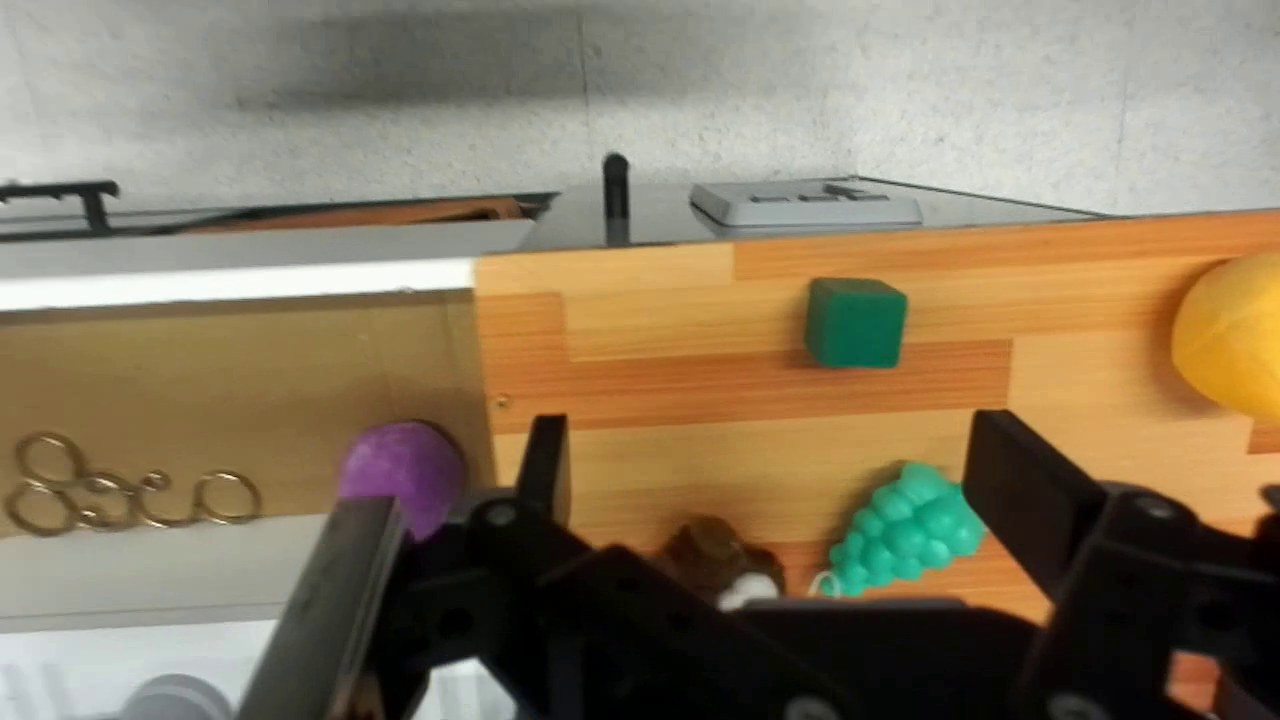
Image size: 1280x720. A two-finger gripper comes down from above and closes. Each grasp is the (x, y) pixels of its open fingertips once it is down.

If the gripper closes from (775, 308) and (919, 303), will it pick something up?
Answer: Yes

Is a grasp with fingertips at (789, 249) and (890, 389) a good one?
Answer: Yes

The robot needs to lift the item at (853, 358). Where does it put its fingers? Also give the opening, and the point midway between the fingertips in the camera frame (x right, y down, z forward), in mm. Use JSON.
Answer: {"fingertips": [[792, 406], [916, 231]], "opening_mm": 86, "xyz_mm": [86, -16, 299]}

